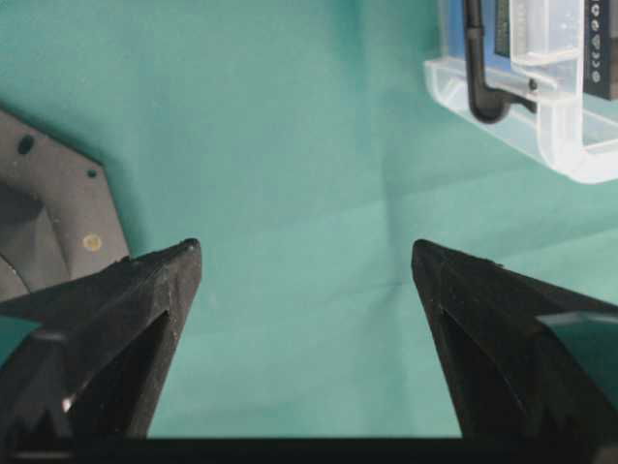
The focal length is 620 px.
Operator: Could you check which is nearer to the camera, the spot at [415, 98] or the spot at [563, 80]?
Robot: spot at [563, 80]
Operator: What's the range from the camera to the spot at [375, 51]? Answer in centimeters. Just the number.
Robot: 39.7
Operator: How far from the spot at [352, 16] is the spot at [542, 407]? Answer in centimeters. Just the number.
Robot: 33.6
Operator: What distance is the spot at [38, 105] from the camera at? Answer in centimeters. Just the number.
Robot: 36.6
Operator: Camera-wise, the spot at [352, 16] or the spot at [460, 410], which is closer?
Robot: spot at [460, 410]
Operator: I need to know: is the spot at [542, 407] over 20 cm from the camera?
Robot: No.
